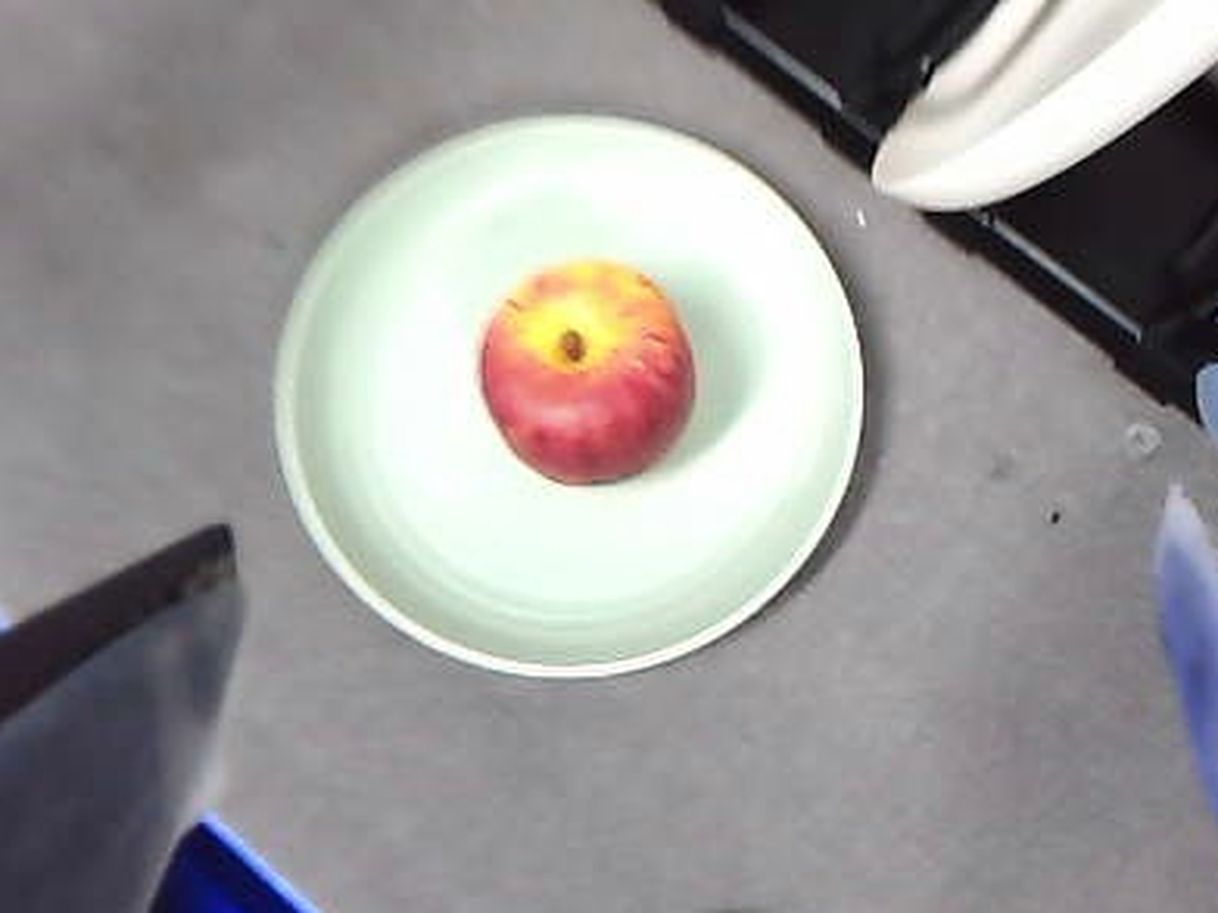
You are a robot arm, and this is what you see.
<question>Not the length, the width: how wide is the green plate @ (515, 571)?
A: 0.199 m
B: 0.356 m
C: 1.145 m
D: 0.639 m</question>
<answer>A</answer>
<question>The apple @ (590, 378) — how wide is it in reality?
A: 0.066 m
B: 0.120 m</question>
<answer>A</answer>
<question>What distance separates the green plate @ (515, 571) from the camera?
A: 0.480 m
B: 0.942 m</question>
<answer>A</answer>
